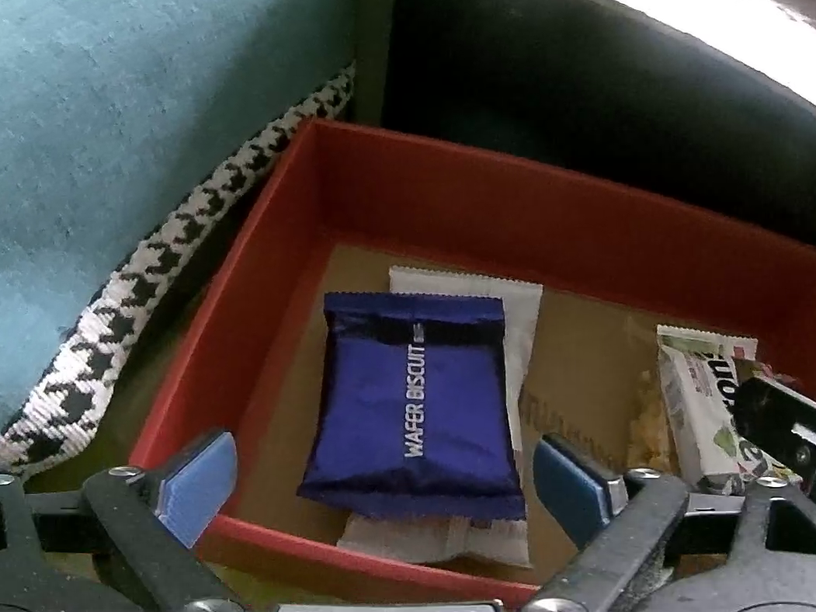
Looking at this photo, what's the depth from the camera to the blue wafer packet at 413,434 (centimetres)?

About 19.9 centimetres.

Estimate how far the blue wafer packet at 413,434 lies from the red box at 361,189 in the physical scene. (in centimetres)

About 12.8 centimetres.

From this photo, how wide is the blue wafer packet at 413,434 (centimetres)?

About 6.5 centimetres.

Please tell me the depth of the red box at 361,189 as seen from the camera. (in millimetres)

About 275 millimetres.

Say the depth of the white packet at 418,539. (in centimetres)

About 19.1 centimetres.

